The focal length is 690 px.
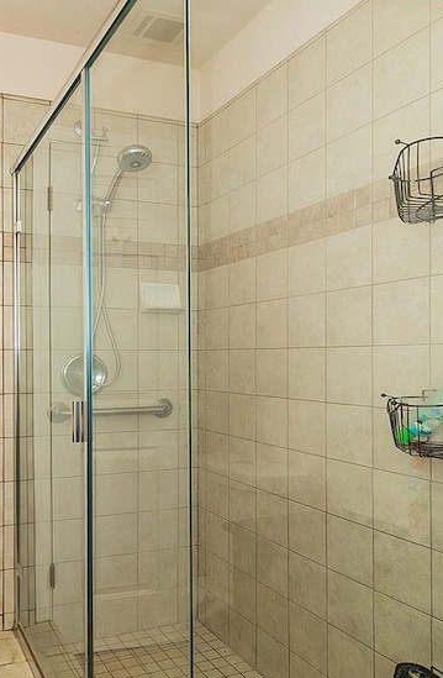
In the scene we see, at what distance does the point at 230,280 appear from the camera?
121cm

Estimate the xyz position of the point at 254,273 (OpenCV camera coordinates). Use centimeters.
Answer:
(6, -12, 123)

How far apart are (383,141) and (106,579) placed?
3.76 ft

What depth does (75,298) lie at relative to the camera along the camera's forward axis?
1.86 meters

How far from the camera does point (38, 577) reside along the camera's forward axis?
88.7 inches

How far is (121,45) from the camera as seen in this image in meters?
1.47

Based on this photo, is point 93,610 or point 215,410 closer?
point 215,410

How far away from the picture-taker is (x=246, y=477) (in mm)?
1248

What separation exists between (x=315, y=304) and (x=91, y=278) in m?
0.66

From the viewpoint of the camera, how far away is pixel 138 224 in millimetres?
1428

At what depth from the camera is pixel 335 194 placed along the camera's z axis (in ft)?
4.26

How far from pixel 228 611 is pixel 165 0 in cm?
108

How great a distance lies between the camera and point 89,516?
1753mm

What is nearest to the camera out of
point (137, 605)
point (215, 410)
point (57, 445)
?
point (215, 410)

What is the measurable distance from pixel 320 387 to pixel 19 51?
2049 mm

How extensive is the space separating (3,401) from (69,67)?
1.36m

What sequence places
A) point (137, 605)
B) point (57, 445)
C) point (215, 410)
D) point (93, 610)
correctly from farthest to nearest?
point (57, 445)
point (93, 610)
point (137, 605)
point (215, 410)

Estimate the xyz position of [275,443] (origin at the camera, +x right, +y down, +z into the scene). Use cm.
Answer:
(10, 19, 127)

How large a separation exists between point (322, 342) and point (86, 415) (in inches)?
27.5

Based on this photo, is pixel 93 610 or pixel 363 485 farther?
pixel 93 610

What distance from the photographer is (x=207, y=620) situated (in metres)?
1.19

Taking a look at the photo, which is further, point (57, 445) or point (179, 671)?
point (57, 445)

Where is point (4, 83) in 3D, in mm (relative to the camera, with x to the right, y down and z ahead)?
(-838, -984, 2601)
